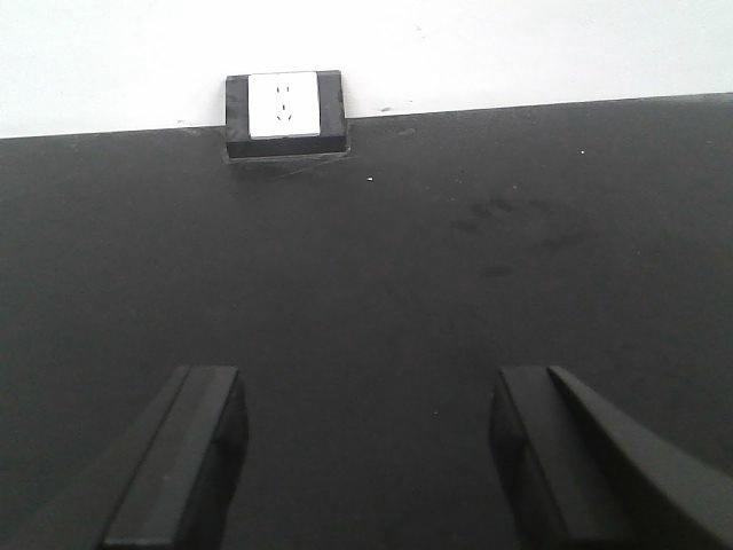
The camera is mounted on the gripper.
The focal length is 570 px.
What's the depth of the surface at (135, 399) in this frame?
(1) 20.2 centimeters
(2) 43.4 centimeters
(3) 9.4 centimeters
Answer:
(2)
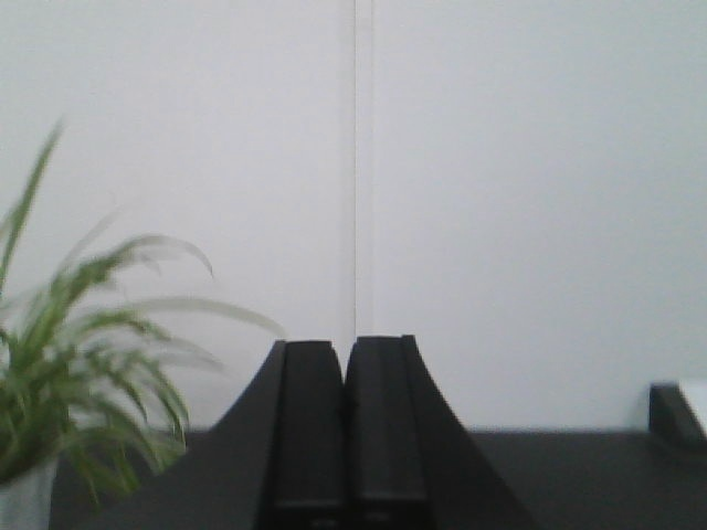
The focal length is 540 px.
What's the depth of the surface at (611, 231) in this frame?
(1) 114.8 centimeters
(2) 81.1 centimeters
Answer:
(2)
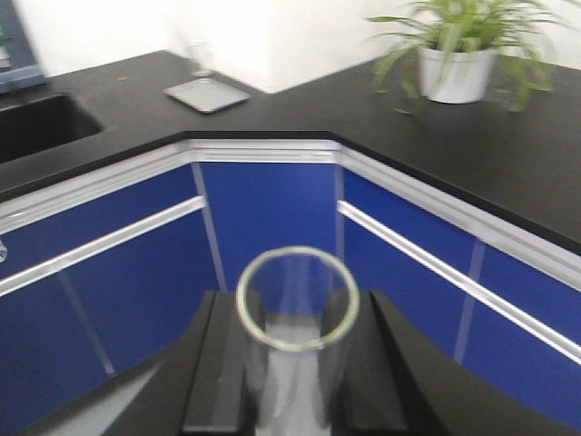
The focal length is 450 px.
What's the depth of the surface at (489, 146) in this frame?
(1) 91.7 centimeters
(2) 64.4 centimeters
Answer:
(1)
